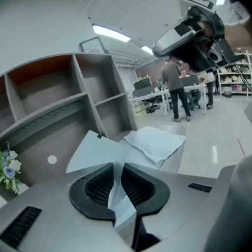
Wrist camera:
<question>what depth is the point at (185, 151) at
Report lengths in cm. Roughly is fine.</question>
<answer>29cm</answer>
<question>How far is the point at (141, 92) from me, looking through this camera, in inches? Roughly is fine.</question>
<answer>99in</answer>
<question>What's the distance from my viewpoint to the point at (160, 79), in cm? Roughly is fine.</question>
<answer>219cm</answer>
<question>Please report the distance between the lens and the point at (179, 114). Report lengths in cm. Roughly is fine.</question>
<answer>221cm</answer>
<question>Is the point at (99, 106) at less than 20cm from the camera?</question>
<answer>nope</answer>
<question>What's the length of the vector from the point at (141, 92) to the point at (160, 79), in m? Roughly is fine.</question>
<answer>0.74m</answer>
